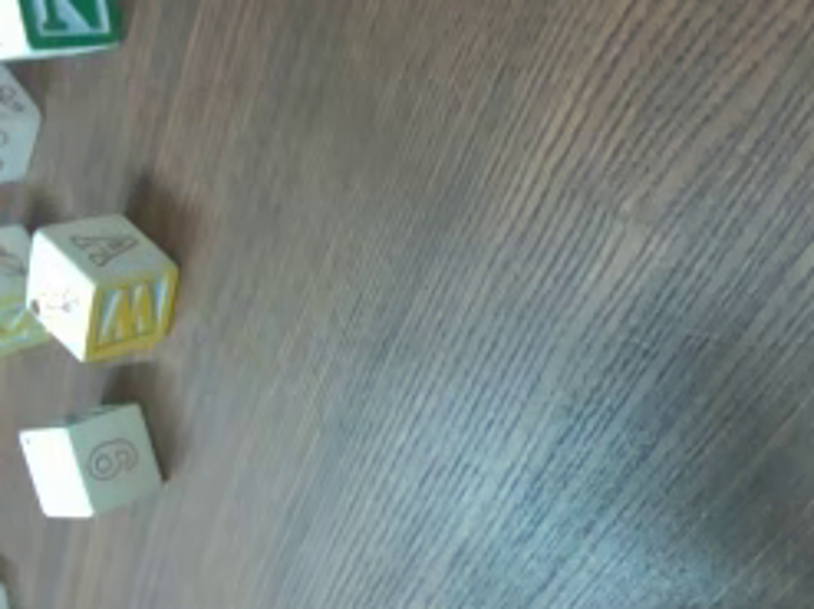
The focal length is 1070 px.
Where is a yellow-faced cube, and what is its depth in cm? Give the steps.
Position in the image: (100, 291)
Edge pixels: (27, 300), (177, 276)
Span in the image = √((177 - 27)² + (300 - 276)²) = 152 px
Real span ≈ 4.5 cm
Distance = focal length × real span / span in the image = 1070 × 4.5 / 152 = 31.7 cm
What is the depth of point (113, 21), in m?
0.309
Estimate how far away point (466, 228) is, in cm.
25.3
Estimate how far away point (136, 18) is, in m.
0.304
